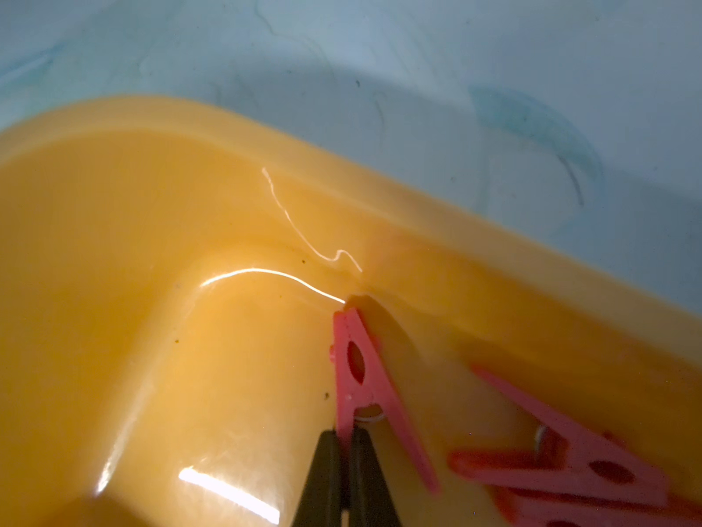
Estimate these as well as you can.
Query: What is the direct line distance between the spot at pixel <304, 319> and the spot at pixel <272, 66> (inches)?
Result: ~3.8 inches
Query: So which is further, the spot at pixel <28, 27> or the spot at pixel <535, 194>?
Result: The spot at pixel <28, 27>
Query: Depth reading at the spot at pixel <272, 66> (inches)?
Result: ~4.9 inches
